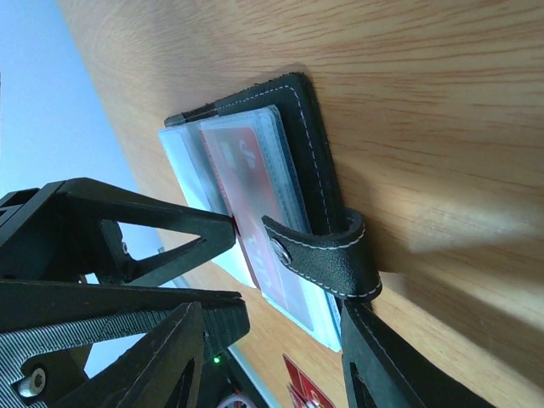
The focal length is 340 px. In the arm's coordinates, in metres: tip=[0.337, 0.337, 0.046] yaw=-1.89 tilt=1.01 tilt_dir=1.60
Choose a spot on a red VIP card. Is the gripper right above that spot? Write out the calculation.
Red VIP card: at (303, 384)
Spot straight below the gripper: (314, 293)
Offset right in the picture ≈ -0.016 m
Offset up in the picture ≈ -0.150 m
Picture right, in the arm's axes = (cos(yaw), sin(yaw)) = (cos(-1.89), sin(-1.89)) = (-0.314, -0.949)
Picture up, in the arm's axes = (-sin(yaw), cos(yaw)) = (0.949, -0.314)
Move = offset right * picture right + offset up * picture up = -0.016 * (-0.314, -0.949) + (-0.150) * (0.949, -0.314) = (-0.137, 0.062) m
New position = tip + move = (0.337, 0.337) + (-0.137, 0.062) = (0.200, 0.399) m
Length of the move = sqrt((-0.137)^2 + 0.062^2) = 0.150 m
Lined up (within 0.02 m)? 0.150 >= 0.02, so no
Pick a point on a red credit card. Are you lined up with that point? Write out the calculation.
Red credit card: at (233, 149)
Spot straight below the gripper: (314, 293)
Offset right in the picture ≈ -0.058 m
Offset up in the picture ≈ 0.018 m
Picture right, in the arm's axes = (cos(yaw), sin(yaw)) = (cos(-1.89), sin(-1.89)) = (-0.314, -0.949)
Picture up, in the arm's axes = (-sin(yaw), cos(yaw)) = (0.949, -0.314)
Move = offset right * picture right + offset up * picture up = -0.058 * (-0.314, -0.949) + 0.018 * (0.949, -0.314) = (0.035, 0.049) m
New position = tip + move = (0.337, 0.337) + (0.035, 0.049) = (0.372, 0.386) m
Length of the move = sqrt(0.035^2 + 0.049^2) = 0.060 m
Lined up (within 0.02 m)? 0.060 >= 0.02, so no
